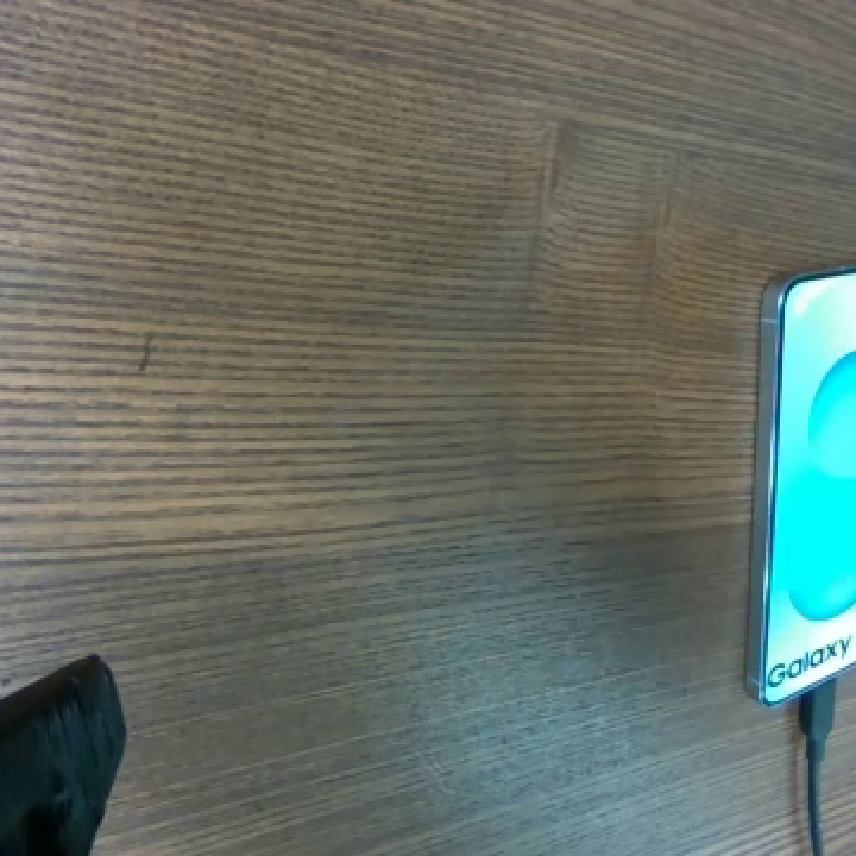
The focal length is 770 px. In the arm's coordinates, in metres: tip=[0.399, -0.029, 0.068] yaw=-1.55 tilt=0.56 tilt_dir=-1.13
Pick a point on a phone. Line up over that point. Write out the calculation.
Phone: at (845, 317)
Where the gripper would land: (306, 505)
Gap right in the picture ≈ 0.162 m
Gap up in the picture ≈ 0.036 m
Picture right, in the arm's axes = (cos(yaw), sin(yaw)) = (cos(-1.55), sin(-1.55)) = (0.021, -1.000)
Picture up, in the arm's axes = (-sin(yaw), cos(yaw)) = (1.000, 0.021)
Move = gap right · picture right + gap up · picture up = 0.162 · (0.021, -1.000) + 0.036 · (1.000, 0.021) = (0.039, -0.161) m
Target = tip + move = (0.399, -0.029) + (0.039, -0.161) = (0.438, -0.190) m
Length of the move = √(0.039² + (-0.161)²) = 0.166 m
Lined up already (within 0.02 m)? 0.166 ≥ 0.02, so no
